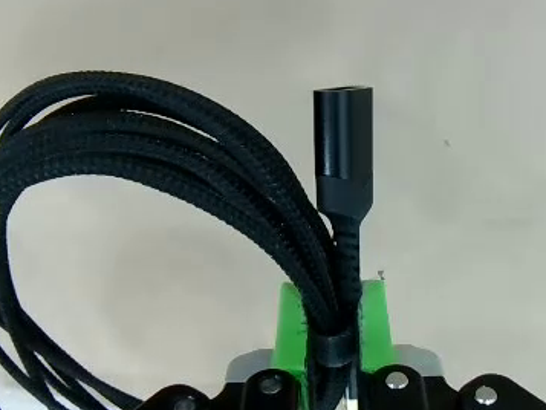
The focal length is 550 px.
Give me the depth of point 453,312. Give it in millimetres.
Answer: The depth is 303 millimetres.
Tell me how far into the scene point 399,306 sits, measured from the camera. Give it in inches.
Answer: Close to 12.2 inches.
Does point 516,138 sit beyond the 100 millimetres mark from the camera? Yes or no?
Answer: Yes.
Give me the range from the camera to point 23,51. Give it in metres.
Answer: About 0.307 metres.
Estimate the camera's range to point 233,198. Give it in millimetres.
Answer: I'd say 130 millimetres.
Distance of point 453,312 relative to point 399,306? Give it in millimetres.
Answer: Approximately 31 millimetres.
